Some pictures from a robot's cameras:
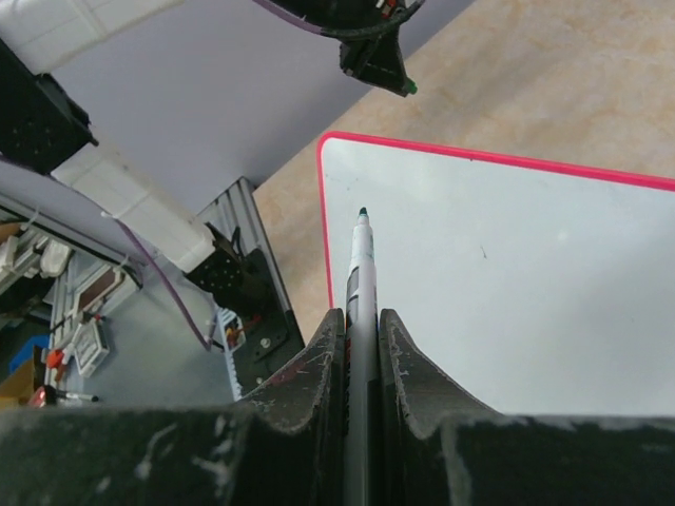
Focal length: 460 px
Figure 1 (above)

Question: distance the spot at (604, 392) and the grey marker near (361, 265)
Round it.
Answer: 20 cm

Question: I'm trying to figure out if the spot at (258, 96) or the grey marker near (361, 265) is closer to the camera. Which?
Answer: the grey marker near (361, 265)

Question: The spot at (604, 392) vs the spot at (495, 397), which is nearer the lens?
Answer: the spot at (604, 392)

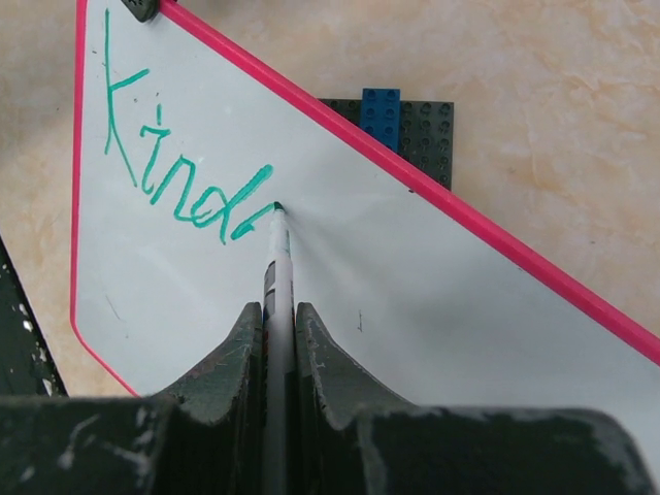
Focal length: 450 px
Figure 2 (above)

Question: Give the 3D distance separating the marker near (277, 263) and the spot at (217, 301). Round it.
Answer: 10 cm

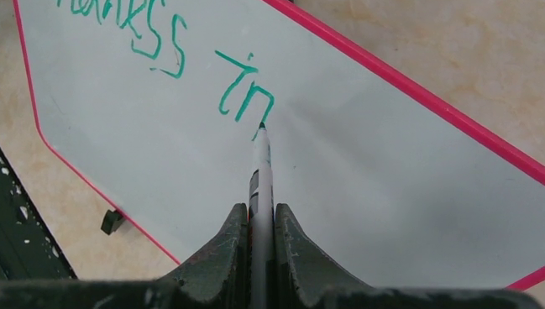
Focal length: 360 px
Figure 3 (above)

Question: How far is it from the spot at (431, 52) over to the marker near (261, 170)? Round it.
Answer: 34 cm

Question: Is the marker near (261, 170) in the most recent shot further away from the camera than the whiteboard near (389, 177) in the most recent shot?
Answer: no

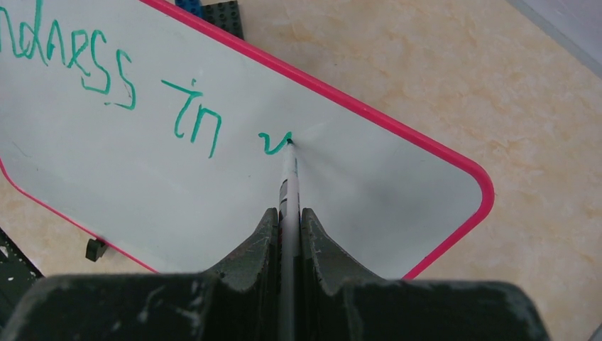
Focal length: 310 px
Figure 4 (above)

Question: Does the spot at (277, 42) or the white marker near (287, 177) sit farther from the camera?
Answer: the spot at (277, 42)

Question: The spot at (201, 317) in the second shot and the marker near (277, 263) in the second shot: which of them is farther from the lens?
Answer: the spot at (201, 317) in the second shot

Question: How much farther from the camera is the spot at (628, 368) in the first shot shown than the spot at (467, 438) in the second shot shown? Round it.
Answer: 21 cm

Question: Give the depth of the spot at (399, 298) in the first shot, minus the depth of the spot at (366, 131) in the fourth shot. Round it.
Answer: 23 cm

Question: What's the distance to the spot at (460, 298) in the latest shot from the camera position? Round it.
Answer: 3 cm

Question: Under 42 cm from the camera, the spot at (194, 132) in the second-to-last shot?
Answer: yes

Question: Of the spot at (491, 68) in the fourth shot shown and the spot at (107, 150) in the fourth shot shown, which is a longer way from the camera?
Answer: the spot at (491, 68) in the fourth shot shown

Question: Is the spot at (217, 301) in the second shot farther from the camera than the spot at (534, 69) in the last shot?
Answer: no

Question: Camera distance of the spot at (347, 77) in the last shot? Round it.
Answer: 42 cm

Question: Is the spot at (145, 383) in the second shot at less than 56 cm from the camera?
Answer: yes

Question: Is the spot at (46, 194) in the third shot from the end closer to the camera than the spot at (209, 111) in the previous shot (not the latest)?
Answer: no

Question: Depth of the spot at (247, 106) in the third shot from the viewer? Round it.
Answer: 22 cm

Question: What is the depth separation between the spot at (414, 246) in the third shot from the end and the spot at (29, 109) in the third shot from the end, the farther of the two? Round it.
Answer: 27 cm

